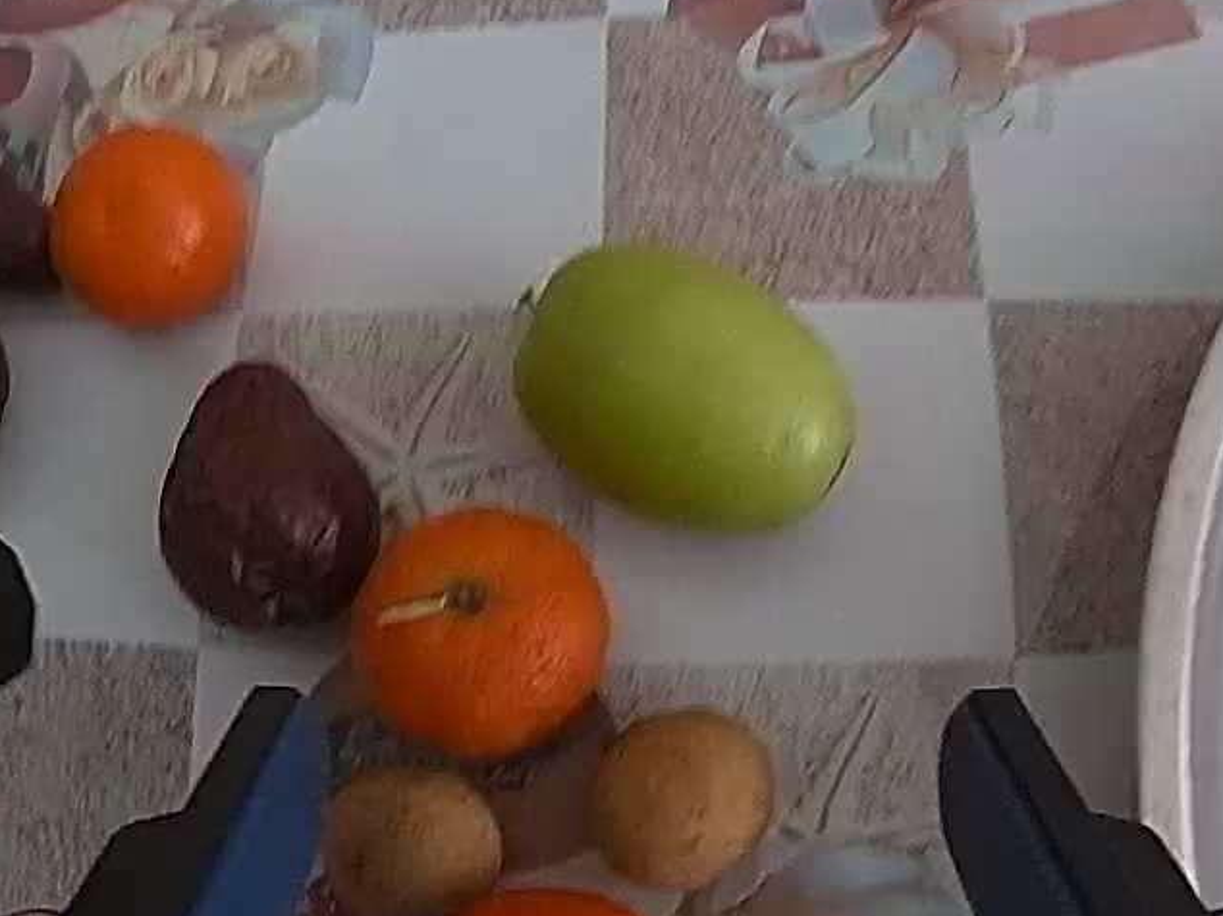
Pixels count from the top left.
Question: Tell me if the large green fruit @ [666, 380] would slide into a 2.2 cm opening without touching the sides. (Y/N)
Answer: N

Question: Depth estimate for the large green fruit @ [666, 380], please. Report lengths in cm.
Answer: 15.4 cm

